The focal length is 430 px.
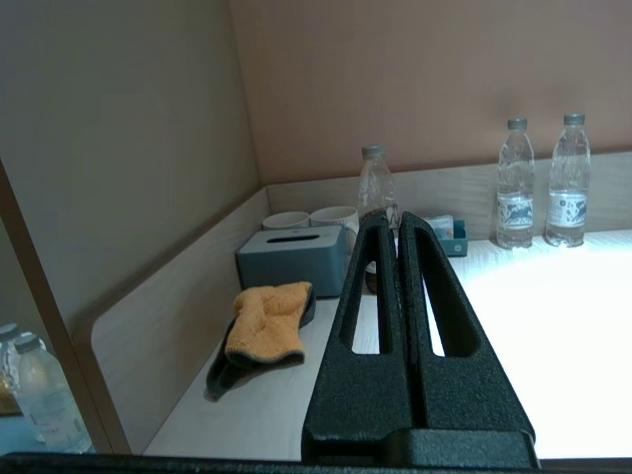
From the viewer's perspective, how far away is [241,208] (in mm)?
726

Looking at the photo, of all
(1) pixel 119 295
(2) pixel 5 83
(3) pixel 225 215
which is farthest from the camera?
(3) pixel 225 215

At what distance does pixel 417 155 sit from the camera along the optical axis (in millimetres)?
808

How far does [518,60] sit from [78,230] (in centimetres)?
71.5

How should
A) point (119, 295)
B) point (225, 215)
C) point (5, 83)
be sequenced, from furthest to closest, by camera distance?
point (225, 215), point (119, 295), point (5, 83)

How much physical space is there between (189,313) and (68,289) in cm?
17.9

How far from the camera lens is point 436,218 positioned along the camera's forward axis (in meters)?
0.79

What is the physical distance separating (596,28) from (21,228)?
0.85 m

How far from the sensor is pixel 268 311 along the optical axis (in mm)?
578

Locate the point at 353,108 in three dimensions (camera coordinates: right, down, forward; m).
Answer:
(0.070, -0.238, 0.793)

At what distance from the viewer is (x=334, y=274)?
66.8 cm

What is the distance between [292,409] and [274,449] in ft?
0.17

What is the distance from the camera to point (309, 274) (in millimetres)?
672

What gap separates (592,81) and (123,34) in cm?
73.2

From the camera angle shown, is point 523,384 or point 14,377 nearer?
point 523,384

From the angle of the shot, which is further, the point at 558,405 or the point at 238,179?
the point at 238,179

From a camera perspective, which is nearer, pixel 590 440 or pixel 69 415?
pixel 590 440

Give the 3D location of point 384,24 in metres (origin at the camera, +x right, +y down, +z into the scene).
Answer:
(0.119, -0.367, 0.732)

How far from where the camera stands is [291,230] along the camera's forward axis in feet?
2.49

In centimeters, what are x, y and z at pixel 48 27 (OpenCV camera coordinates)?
(-22.4, -17.6, 38.3)

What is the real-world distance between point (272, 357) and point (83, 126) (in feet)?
1.04

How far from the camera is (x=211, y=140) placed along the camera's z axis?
671 mm

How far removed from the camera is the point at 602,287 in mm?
589
